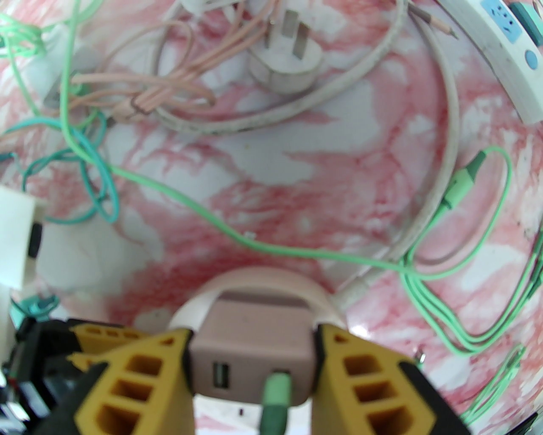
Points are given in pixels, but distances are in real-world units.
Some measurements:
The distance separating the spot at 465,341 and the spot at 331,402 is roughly 16.0cm.
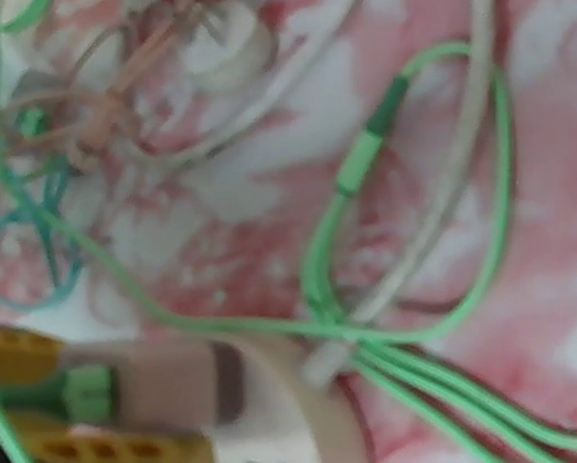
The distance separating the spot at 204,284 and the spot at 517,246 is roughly 12.7cm.
